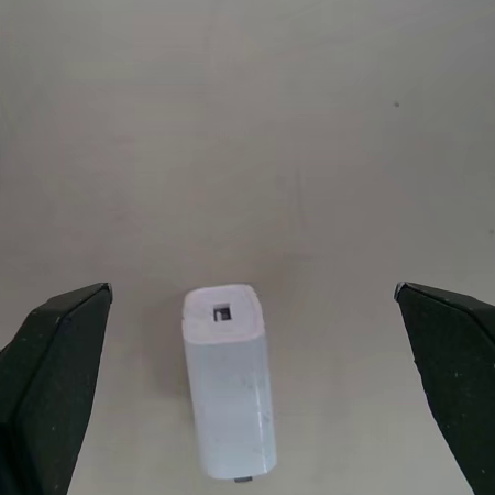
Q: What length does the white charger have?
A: 5.8 cm
